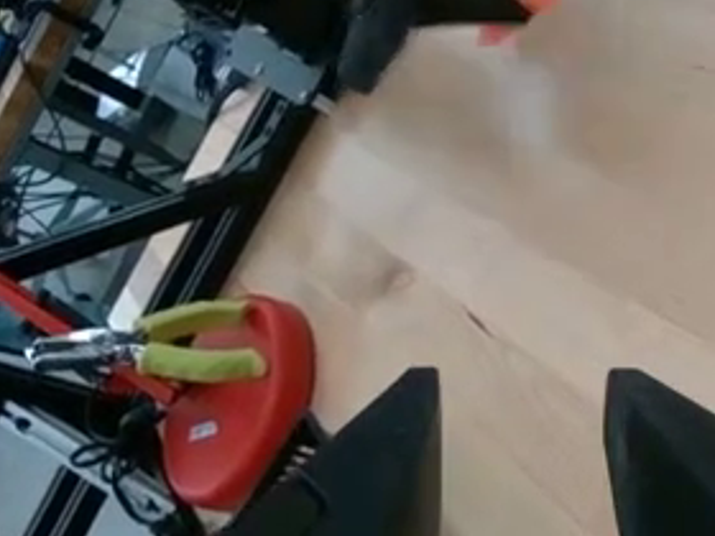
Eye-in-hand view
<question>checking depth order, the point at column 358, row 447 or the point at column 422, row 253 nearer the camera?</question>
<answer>point at column 358, row 447</answer>
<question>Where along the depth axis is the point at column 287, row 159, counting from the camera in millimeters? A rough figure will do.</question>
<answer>676</answer>
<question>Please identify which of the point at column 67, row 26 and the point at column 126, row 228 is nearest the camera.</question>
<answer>point at column 126, row 228</answer>
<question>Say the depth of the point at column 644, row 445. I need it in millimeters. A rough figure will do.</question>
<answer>86</answer>
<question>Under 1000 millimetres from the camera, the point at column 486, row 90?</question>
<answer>yes</answer>
